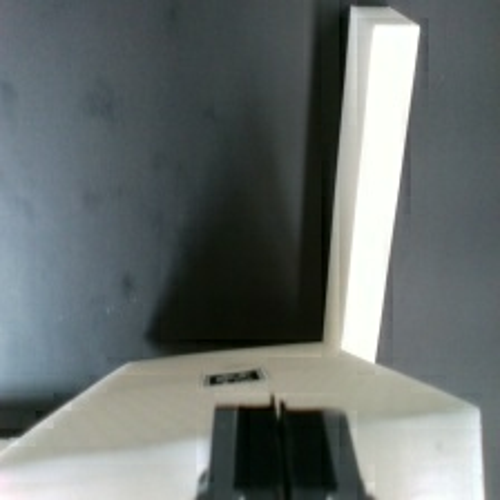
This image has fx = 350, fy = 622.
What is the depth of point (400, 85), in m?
0.157
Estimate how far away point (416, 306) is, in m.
0.228
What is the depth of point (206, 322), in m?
0.217
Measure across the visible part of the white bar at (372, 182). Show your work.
Actual size ≈ 3.1 cm
Opposite edges: (339, 179), (399, 186)
Size in the image = √((399 − 339)² + (186 − 179)²) = 60 px
